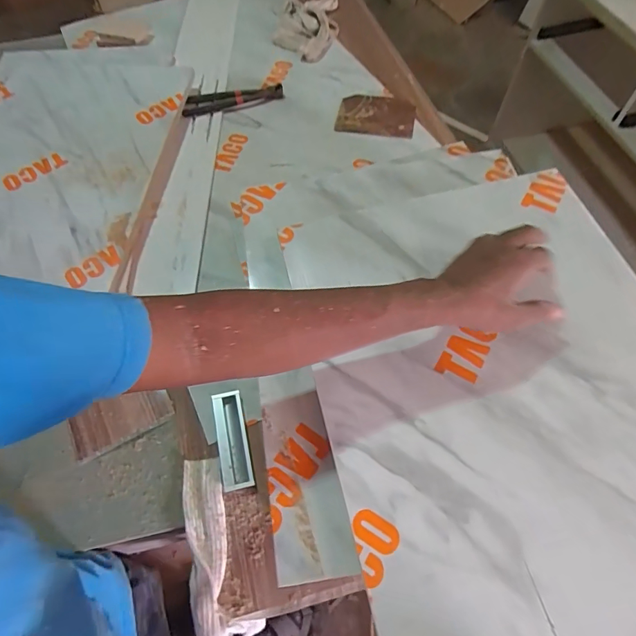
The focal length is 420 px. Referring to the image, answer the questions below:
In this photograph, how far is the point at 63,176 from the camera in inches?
30.78

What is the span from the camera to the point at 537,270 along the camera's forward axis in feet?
1.463

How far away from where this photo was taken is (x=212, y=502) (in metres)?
0.534

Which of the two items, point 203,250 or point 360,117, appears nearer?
point 203,250

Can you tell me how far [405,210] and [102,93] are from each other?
33.02 inches

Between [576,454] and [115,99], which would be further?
[115,99]

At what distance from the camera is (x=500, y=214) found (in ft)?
1.837

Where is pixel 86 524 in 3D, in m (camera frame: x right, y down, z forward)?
(-0.294, 0.260, 0.531)

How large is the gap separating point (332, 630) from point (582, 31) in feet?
7.357

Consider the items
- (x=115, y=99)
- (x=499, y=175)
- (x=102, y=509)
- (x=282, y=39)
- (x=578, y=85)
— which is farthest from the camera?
(x=578, y=85)

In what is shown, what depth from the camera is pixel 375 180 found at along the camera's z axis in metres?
0.630

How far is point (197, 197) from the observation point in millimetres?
815

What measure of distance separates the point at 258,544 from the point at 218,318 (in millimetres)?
326

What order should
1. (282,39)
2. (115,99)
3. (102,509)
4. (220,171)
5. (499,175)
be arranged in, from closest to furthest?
(102,509) < (499,175) < (220,171) < (115,99) < (282,39)

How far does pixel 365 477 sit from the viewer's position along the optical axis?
1.341 feet

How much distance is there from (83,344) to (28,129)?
2.727 feet

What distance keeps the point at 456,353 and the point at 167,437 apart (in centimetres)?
40.2

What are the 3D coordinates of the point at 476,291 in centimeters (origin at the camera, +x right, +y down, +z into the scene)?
(15.0, -2.5, 40.5)

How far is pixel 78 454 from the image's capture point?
0.584 meters

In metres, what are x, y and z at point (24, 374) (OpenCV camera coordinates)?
(-0.174, 0.033, 0.246)

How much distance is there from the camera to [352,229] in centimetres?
55.5

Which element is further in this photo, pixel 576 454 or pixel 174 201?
pixel 174 201
